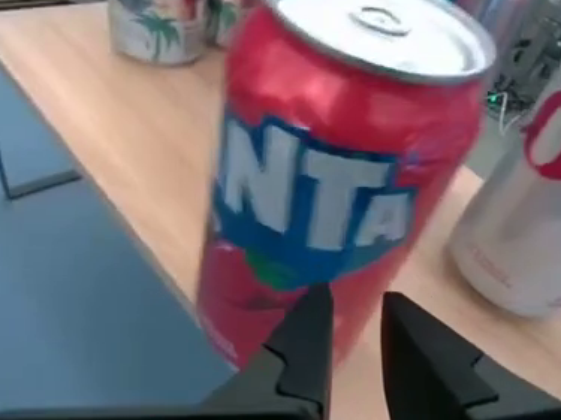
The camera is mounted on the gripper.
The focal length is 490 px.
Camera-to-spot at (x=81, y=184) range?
16.9 inches
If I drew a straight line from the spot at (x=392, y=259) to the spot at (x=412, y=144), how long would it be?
1.5 inches
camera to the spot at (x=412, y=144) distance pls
3.9 inches
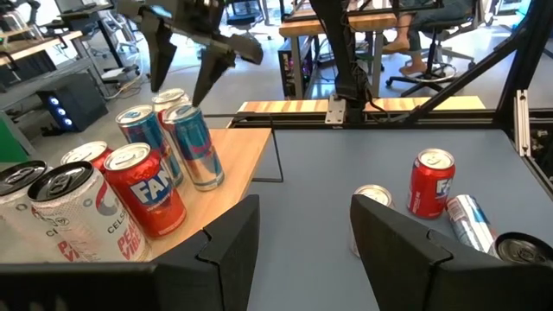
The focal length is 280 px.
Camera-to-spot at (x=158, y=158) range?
13.8 inches
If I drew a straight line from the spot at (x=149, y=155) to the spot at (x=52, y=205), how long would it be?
4.6 inches
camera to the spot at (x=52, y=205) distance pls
9.4 inches
